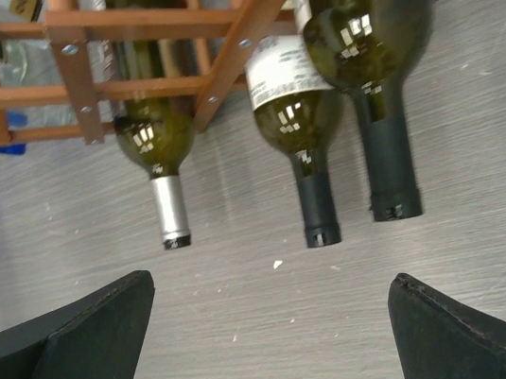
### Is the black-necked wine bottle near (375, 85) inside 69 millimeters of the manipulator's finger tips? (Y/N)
N

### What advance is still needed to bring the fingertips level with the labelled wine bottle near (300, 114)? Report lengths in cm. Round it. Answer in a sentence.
To be level with the labelled wine bottle near (300, 114), the gripper must still advance 18 centimeters.

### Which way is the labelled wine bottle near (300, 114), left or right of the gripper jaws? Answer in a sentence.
To bring the tool in line with the labelled wine bottle near (300, 114), nudge it right.

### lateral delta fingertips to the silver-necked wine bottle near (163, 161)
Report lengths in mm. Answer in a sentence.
Measured sideways from the fingers, the position of the silver-necked wine bottle near (163, 161) is 101 millimeters left.

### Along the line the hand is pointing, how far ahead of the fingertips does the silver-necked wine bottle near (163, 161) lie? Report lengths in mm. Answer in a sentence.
The along-axis distance from the fingertips to the silver-necked wine bottle near (163, 161) works out to 214 millimeters.

